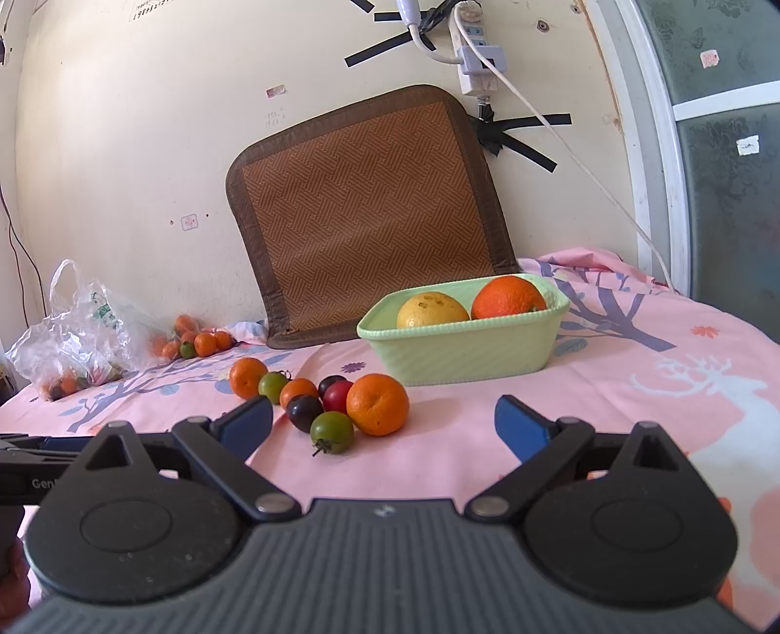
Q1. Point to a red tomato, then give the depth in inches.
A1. x=337, y=395, 9.9 inches

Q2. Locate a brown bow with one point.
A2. Can't see any brown bow

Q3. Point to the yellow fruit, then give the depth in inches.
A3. x=432, y=309, 11.6 inches

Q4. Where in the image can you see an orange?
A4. x=508, y=297

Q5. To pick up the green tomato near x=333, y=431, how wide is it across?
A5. 1.1 inches

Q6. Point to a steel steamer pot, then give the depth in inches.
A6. Can't see any steel steamer pot

